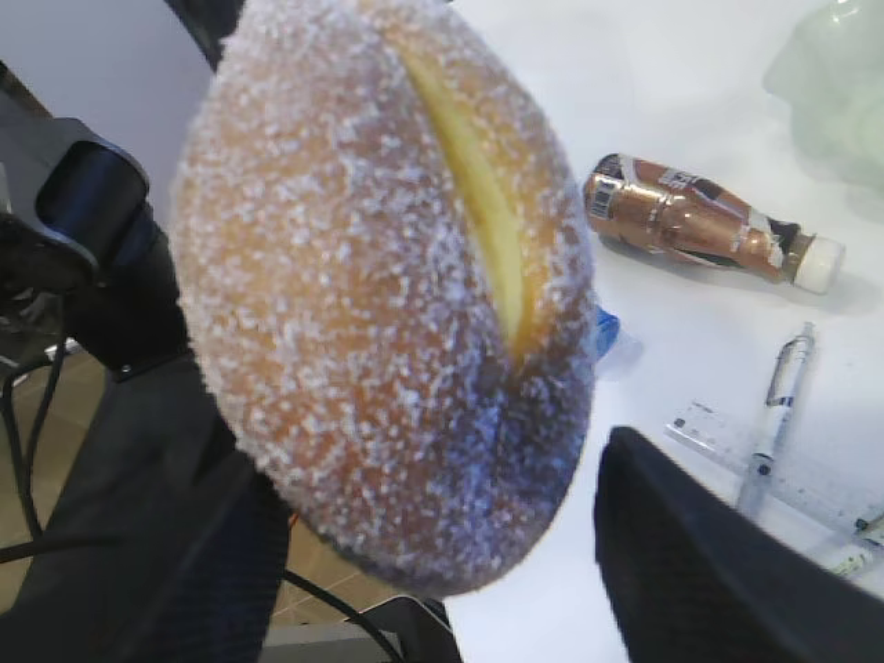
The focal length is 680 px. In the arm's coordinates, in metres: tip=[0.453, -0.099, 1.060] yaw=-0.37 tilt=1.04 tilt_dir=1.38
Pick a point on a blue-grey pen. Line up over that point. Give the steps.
Blue-grey pen: pixel (793, 359)
Where the gripper would land: (438, 447)
Error right in the picture ≈ 0.140 m
Error up in the picture ≈ 0.146 m
Picture right, in the arm's axes = (cos(yaw), sin(yaw)) = (cos(-0.37), sin(-0.37)) = (0.932, -0.362)
Picture up, in the arm's axes = (-sin(yaw), cos(yaw)) = (0.362, 0.932)
Move = error right × picture right + error up × picture up = 0.140 × (0.932, -0.362) + 0.146 × (0.362, 0.932) = (0.183, 0.085) m
Target = tip + move = (0.453, -0.099) + (0.183, 0.085) = (0.636, -0.014) m
Length of the move = √(0.183² + 0.085²) = 0.202 m
Lined up before the move (within 0.02 m)? 0.202 ≥ 0.02, so no
